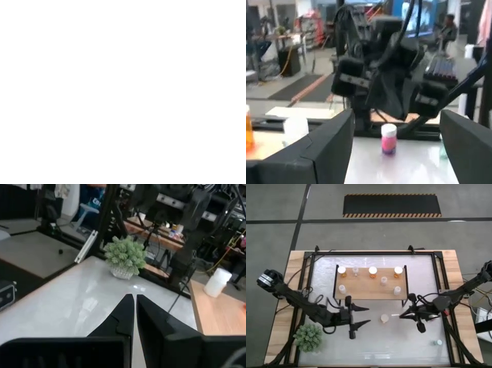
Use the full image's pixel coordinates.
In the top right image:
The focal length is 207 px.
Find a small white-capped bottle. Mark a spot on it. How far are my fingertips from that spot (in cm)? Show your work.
Where the fingertips would meet: at (398, 118), depth: about 11.0 cm
Small white-capped bottle: at (388, 139), depth: about 52.0 cm
Forward = object depth - fingertip depth = 52.0 - 11.0 = 41.0 cm
Right of the fingertips: about 1.5 cm
Down from the fingertips: about 12.4 cm
Distance = sqrt(forward^2 + right^2 + down^2) = sqrt(41.0^2 + 1.5^2 + 12.4^2) = 42.9 cm
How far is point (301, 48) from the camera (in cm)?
464.2
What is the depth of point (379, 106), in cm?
30.1
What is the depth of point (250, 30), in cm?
359.5
